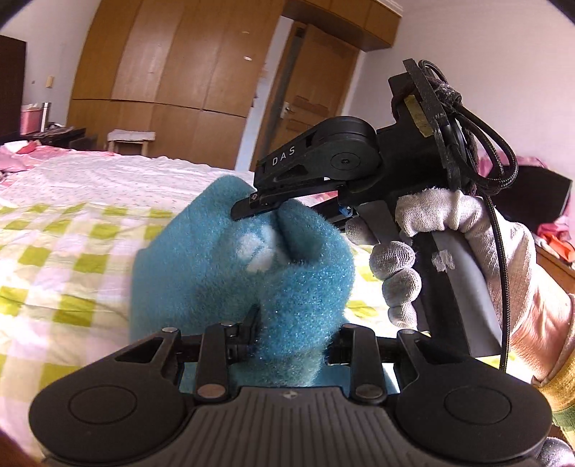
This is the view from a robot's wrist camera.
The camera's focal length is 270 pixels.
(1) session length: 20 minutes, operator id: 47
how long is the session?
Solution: 20 minutes
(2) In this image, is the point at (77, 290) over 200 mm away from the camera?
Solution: yes
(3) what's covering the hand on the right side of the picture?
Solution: a light-coloured fabric glove
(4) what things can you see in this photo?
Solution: there's a black gripper device with cables, a gloved hand, some teal fabric, a checked bedspread, wooden cupboards, a door and a small stool.
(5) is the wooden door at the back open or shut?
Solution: the door looks like it's standing partly open.
